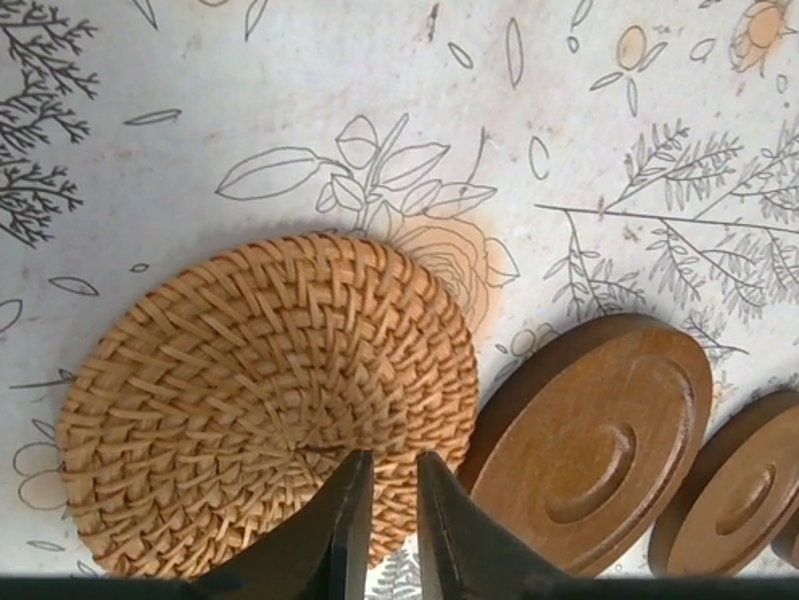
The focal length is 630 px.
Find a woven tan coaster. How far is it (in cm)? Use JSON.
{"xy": [260, 391], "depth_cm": 13.0}
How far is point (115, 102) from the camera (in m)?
0.098
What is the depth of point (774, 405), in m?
0.259
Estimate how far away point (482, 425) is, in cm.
17.5
